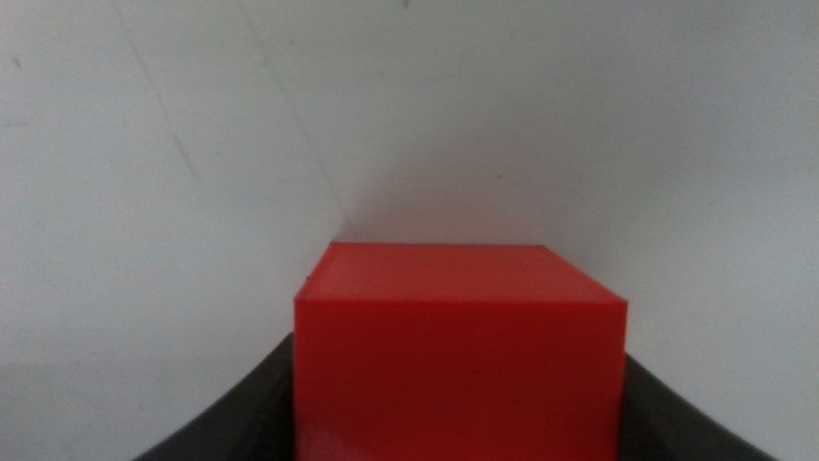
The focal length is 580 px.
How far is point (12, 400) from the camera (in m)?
0.14
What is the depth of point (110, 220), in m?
0.13
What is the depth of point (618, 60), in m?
0.13
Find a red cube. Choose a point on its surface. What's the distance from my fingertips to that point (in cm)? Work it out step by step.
Where the fingertips would meet: pixel (442, 383), depth ≈ 11.9 cm
Red cube: pixel (458, 359), depth ≈ 9.1 cm
Ahead = object depth − fingertip depth = 9.1 − 11.9 = -2.8 cm
Right of the fingertips ≈ 0.1 cm
Down from the fingertips ≈ -1.1 cm
Straight-line distance = √(ahead² + right² + down²) = √((-2.8)² + 0.1² + (-1.1)²) = 3.0 cm
